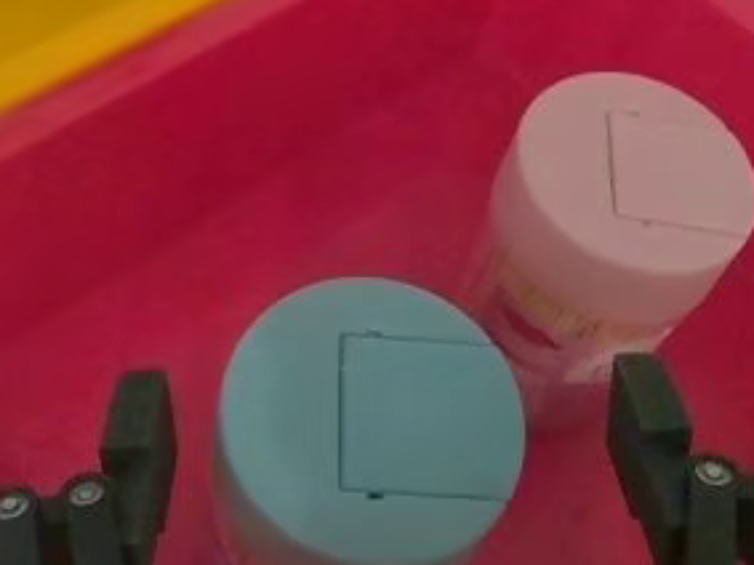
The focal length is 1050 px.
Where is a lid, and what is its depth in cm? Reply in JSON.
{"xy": [374, 417], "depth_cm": 16.4}
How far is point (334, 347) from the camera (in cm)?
16.9
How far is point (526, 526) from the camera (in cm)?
24.7
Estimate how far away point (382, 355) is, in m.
0.17
